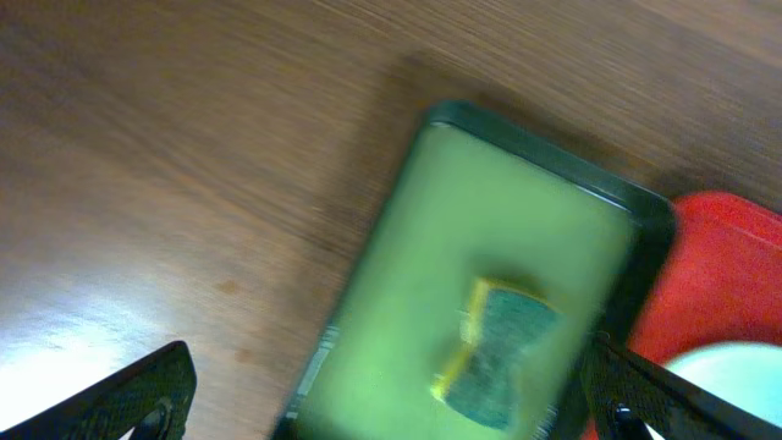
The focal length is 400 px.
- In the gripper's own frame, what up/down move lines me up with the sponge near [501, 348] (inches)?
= 4.8 down
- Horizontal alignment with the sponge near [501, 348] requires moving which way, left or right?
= right
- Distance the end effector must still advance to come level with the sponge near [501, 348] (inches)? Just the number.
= 5.1
